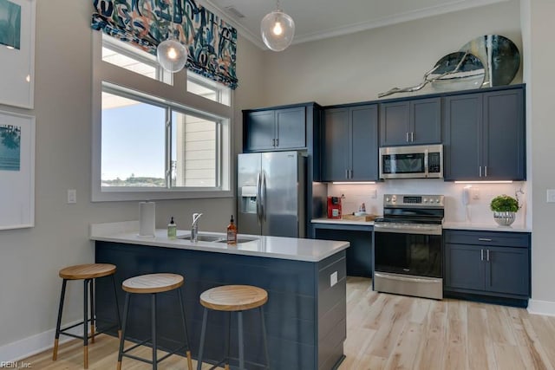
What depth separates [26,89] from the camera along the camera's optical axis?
258 cm

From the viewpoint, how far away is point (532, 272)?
351 cm

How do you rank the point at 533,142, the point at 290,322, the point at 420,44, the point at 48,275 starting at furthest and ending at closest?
1. the point at 420,44
2. the point at 533,142
3. the point at 48,275
4. the point at 290,322

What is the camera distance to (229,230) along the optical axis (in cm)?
255

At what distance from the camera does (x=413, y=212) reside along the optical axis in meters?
4.56

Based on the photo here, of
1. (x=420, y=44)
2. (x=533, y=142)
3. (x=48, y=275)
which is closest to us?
(x=48, y=275)

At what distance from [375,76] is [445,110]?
3.96 ft

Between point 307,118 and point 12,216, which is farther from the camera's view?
point 307,118

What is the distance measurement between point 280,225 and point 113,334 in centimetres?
231

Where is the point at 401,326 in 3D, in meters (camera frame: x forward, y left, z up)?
(3.16, -1.14, -1.30)

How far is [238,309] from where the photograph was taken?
188 cm

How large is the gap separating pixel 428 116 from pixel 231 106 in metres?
2.63

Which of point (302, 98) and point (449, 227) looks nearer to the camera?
point (449, 227)

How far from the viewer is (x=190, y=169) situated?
4.34m

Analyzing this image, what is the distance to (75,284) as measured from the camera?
115 inches

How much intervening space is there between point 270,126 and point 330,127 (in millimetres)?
876

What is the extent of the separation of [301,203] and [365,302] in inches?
57.8

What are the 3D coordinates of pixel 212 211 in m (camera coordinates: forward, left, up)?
(4.46, 0.84, -0.35)

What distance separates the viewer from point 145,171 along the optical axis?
370 cm

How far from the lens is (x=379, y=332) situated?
3027mm

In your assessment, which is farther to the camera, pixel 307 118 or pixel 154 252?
pixel 307 118

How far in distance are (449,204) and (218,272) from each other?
11.0 ft

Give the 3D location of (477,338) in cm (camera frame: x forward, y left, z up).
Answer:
(289, -168, -129)
